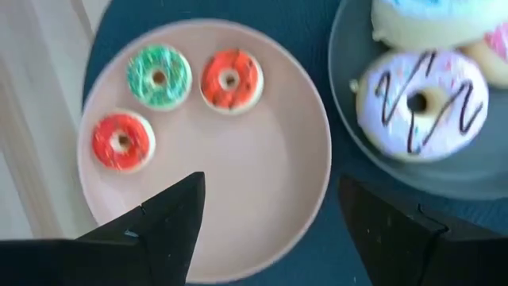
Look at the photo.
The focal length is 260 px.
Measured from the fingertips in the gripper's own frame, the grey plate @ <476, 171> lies 15.8 cm right, 3.2 cm down and 7.7 cm forward.
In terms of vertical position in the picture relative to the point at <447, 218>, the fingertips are further up.
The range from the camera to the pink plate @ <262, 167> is 21.0 cm.
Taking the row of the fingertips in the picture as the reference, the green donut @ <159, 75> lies above it.
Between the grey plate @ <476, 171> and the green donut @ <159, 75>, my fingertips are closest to the green donut.
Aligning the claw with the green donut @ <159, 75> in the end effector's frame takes 8.4 cm left and 3.4 cm up.
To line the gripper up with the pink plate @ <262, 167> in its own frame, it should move 0.3 cm left and 3.6 cm down.
